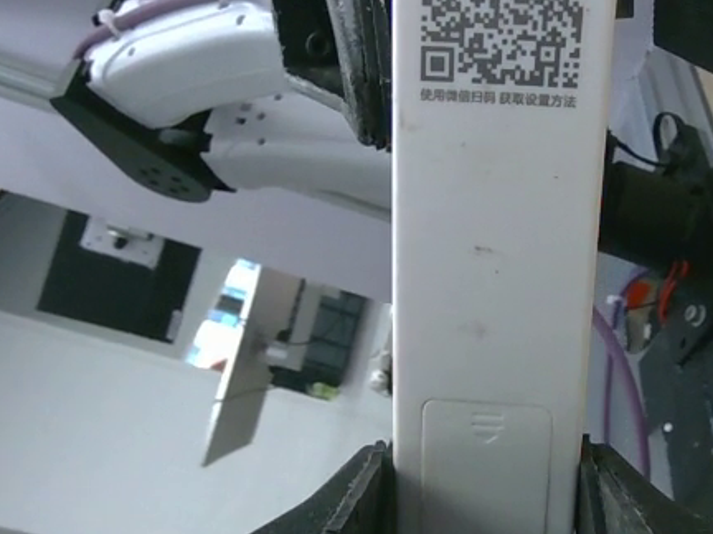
- point (370, 262) distance from viewpoint: 110.0 cm.
- range to point (14, 282): 357.3 cm.
- more distant: point (40, 463) or point (357, 506): Point (40, 463).
- viewer distance to point (132, 42): 43.4 cm.
- point (391, 511) observed depth: 10.9 cm.
- range point (370, 262) to point (581, 25): 99.5 cm.
- point (581, 25) depth from viewpoint: 10.5 cm.
